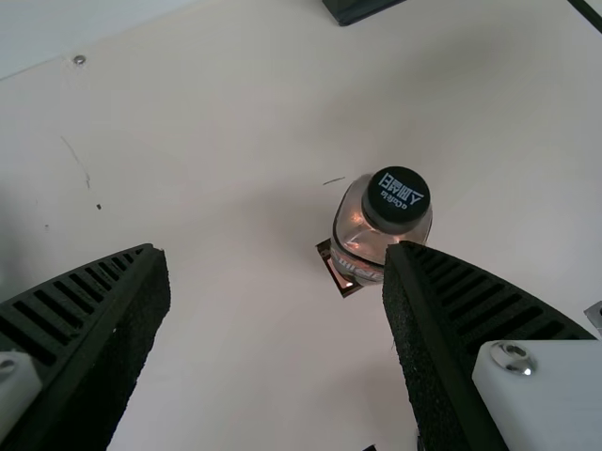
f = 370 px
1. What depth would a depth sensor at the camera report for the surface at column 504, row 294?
about 8.8 cm
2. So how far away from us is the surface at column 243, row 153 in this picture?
about 41.8 cm
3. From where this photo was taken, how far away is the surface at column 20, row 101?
about 44.4 cm
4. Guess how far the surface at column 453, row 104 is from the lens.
about 43.2 cm
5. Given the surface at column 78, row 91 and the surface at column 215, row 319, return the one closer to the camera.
the surface at column 215, row 319
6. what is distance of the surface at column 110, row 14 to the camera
about 45.0 cm
